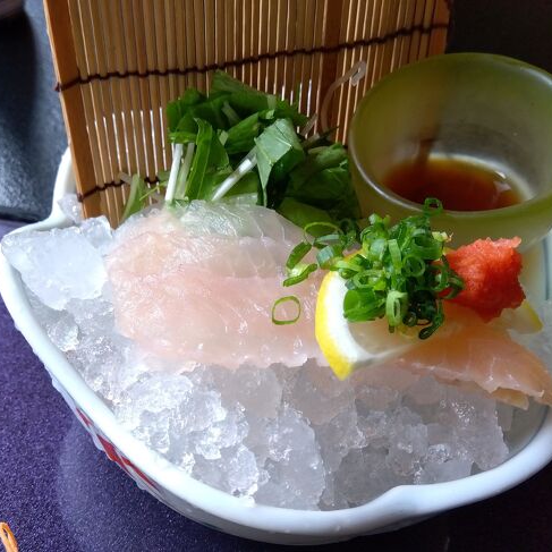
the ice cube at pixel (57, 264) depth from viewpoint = 35.2 cm
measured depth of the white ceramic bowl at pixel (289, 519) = 30.7 cm
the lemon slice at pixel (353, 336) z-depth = 31.5 cm
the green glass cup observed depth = 41.8 cm
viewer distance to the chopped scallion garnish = 31.4 cm
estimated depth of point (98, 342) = 34.6 cm
